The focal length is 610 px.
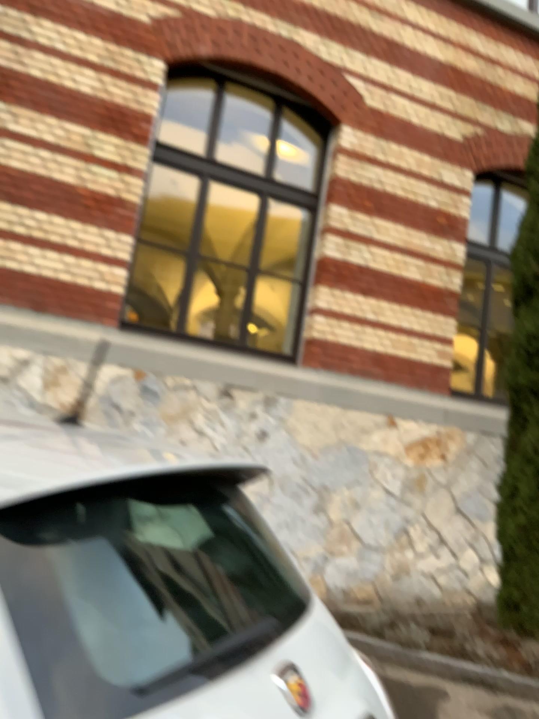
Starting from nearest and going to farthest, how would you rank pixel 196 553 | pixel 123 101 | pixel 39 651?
pixel 39 651, pixel 196 553, pixel 123 101

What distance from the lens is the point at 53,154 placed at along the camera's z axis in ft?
15.5

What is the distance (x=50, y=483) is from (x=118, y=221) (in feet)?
13.7

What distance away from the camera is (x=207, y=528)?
4.60ft

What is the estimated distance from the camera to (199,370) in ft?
16.3

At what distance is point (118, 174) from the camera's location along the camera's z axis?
16.1 ft

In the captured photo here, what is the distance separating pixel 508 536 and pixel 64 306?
12.1ft

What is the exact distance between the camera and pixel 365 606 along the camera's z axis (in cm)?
458

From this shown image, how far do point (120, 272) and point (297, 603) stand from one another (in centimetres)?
384

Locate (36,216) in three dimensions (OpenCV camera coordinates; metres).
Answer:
(-1.77, -1.03, 4.65)

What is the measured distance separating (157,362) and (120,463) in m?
3.67

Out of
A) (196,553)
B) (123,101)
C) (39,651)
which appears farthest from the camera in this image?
(123,101)

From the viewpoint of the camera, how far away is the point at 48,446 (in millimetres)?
1156

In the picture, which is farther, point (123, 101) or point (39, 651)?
point (123, 101)

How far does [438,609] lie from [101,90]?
15.6 ft

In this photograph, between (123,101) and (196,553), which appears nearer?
(196,553)

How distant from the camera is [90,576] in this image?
3.41 feet

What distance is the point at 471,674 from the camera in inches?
153

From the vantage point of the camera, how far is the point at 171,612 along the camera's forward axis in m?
1.15

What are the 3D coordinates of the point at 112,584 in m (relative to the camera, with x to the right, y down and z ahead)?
(-0.27, 0.41, 1.07)

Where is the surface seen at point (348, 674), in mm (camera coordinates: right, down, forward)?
(199, 806, 1521)

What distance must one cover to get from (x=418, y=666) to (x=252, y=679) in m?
3.31
